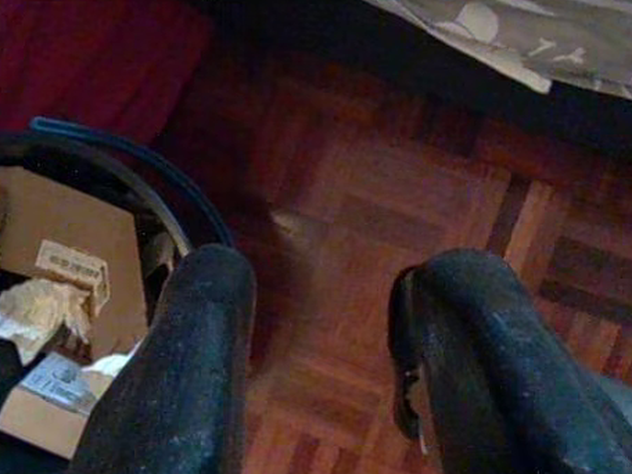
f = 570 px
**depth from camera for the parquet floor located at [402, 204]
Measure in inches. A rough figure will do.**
Approximately 27in.

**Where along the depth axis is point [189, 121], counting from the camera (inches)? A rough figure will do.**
About 27in from the camera.

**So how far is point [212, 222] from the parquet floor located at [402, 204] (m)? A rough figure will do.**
It's about 0.26m.

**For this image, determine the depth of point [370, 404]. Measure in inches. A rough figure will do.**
27in, roughly.

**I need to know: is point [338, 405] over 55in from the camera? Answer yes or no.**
No.

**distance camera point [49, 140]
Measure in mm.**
It's roughly 425mm from the lens.

